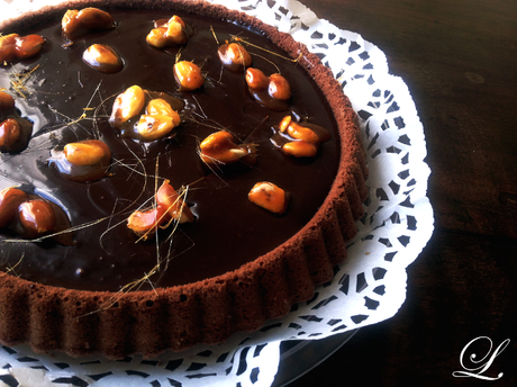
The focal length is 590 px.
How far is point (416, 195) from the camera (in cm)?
33.1
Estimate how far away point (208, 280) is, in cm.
27.1
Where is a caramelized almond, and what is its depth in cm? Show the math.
Location: (269, 197)
Edges: (252, 189), (287, 205)
Size in the image = sqrt((287 - 252)^2 + (205 - 189)^2) = 38 px
Physical size ≈ 1.9 cm
Depth = focal length * physical size / size in the image = 590 * 1.9 / 38 = 29.5 cm
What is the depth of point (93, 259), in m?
0.273
